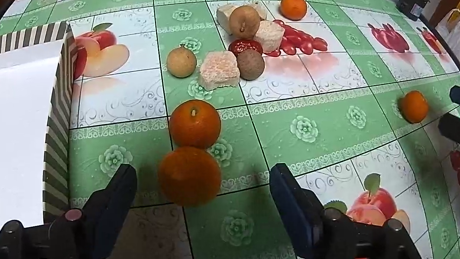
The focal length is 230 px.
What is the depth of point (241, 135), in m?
0.158
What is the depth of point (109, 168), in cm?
14.0
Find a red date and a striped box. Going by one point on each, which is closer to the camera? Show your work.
Red date: pixel (245, 45), depth ~ 18.6 cm
Striped box: pixel (59, 100), depth ~ 13.6 cm
Compare the depths: 13.6 < 18.6
Closer to the camera: striped box
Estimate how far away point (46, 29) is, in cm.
16.3
